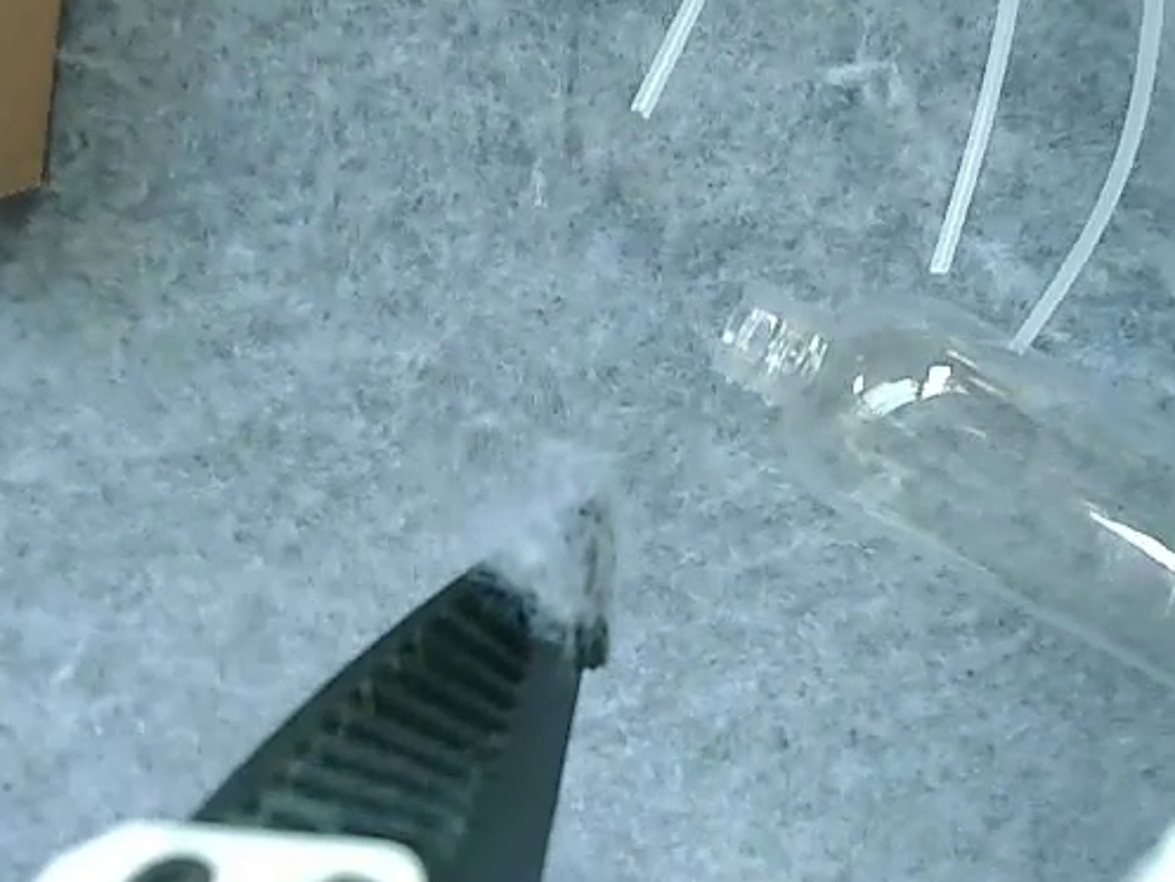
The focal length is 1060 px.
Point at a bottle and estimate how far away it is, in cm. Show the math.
Location: (1145, 542)
Edges: (971, 565), (1074, 374)
Apparent size = √((1074 - 971)² + (565 - 374)²) = 217 px
Real size ≈ 4.4 cm
Depth = focal length · real size / apparent size = 1060 · 4.4 / 217 = 21.5 cm
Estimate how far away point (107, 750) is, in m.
0.241
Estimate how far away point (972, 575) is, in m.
0.218
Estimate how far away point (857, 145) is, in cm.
18.9
